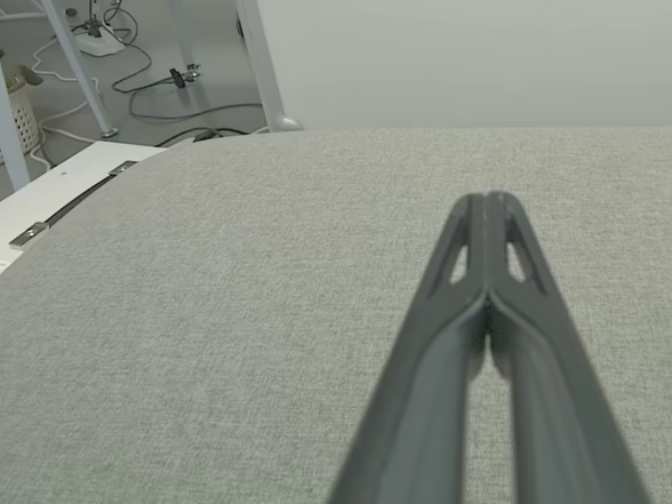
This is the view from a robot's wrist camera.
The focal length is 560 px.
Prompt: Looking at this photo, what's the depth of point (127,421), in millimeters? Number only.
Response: 287

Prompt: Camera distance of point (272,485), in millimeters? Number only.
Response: 246

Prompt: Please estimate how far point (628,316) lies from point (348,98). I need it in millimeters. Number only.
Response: 546

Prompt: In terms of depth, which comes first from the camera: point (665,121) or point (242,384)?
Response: point (242,384)

